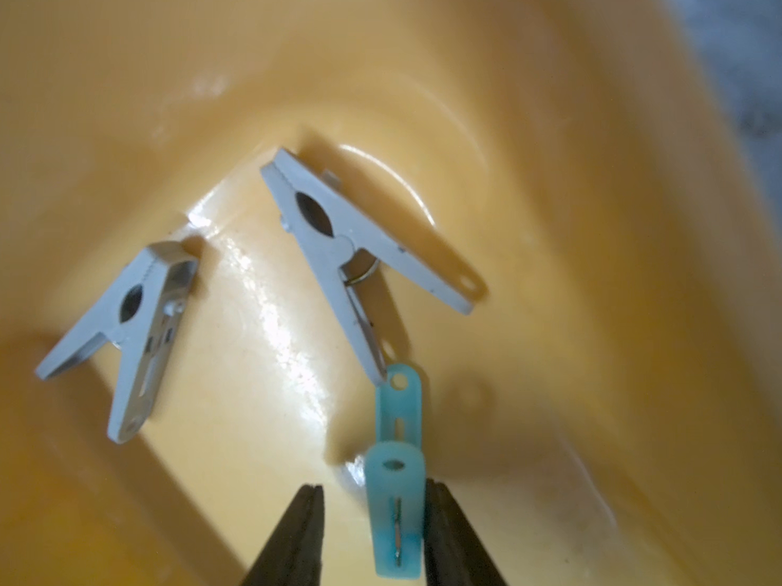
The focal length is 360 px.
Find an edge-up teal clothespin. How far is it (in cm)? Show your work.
Position in the image: (394, 461)
Opposite edges: (364, 471), (425, 471)
Size in the image = 425 - 364 = 61 px
True size ≈ 1.5 cm
Distance = focal length · true size / size in the image = 360 · 1.5 / 61 = 8.9 cm
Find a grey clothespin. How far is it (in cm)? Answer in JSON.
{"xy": [133, 318], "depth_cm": 9.2}
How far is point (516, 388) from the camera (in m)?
0.098
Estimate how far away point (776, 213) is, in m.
0.081
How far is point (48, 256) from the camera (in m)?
0.098
